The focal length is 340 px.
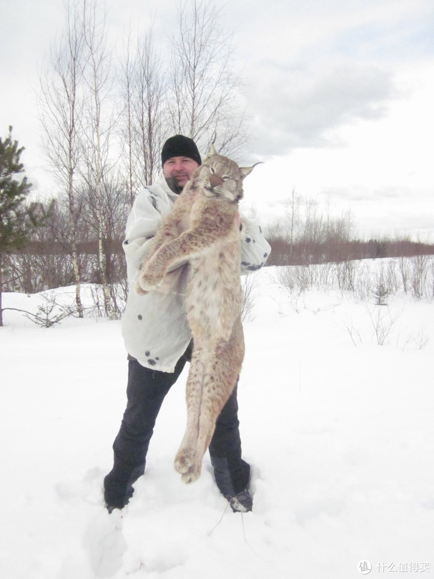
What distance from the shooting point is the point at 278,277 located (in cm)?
2252

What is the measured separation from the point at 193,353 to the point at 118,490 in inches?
64.4

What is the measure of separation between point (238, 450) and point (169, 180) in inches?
91.1

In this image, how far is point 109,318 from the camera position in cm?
1384

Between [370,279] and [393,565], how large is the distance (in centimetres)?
1833

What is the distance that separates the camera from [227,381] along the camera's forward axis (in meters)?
1.90

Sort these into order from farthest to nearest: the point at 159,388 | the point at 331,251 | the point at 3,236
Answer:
1. the point at 331,251
2. the point at 3,236
3. the point at 159,388

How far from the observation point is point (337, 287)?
2062 cm

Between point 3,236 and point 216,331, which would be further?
point 3,236

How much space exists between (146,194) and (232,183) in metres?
0.71

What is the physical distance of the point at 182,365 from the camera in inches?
104

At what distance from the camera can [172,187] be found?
2.42 metres

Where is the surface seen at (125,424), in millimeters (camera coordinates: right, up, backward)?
(-729, -1070, -2678)

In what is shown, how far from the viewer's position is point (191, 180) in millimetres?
2049

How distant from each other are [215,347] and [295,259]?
2243cm

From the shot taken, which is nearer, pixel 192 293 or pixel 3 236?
pixel 192 293

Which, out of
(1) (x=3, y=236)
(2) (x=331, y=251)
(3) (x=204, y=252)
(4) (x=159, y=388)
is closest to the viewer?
(3) (x=204, y=252)

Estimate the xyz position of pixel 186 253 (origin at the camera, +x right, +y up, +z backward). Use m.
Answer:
(-0.16, 0.19, -1.75)

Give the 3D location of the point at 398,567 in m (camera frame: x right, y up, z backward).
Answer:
(1.18, -1.81, -2.20)

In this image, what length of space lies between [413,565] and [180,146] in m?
3.23

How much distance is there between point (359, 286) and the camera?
18828 mm

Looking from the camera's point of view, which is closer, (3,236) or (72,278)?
(3,236)

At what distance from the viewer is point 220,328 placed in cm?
187
